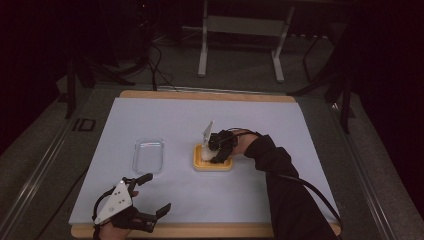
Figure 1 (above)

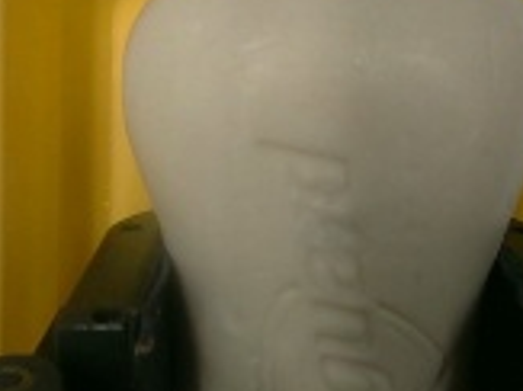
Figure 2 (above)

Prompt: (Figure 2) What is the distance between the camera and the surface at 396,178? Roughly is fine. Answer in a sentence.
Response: It's about 7 cm away.

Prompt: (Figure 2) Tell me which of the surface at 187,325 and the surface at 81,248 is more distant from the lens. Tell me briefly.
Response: The surface at 81,248, by depth.

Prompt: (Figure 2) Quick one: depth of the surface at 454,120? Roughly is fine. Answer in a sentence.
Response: It's roughly 7 cm from the lens.

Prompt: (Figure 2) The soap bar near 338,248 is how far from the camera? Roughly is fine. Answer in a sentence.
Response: The depth is 7 cm.

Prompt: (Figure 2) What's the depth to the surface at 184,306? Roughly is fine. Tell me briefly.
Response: 8 cm.

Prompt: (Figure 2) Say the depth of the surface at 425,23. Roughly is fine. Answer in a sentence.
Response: I'd say 7 cm.

